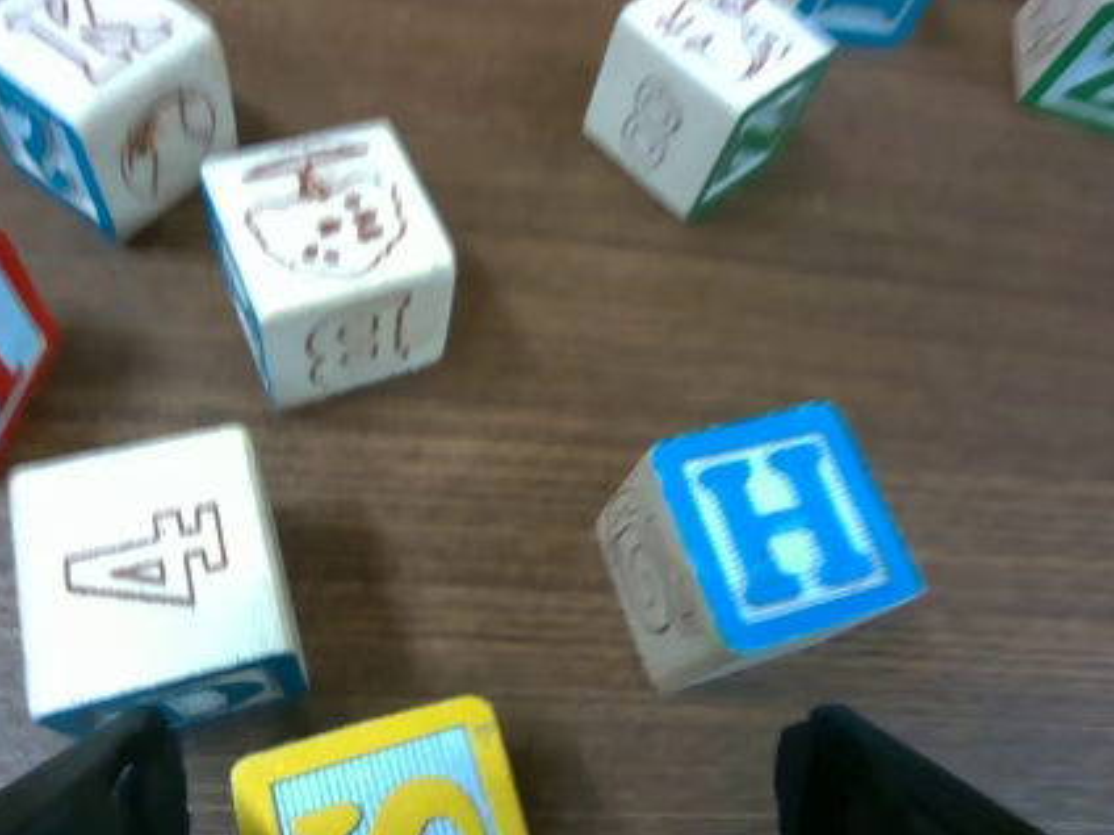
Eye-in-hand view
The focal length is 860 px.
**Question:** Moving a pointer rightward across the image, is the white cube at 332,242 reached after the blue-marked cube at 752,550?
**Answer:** no

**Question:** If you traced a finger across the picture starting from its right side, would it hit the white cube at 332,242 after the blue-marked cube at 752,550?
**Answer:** yes

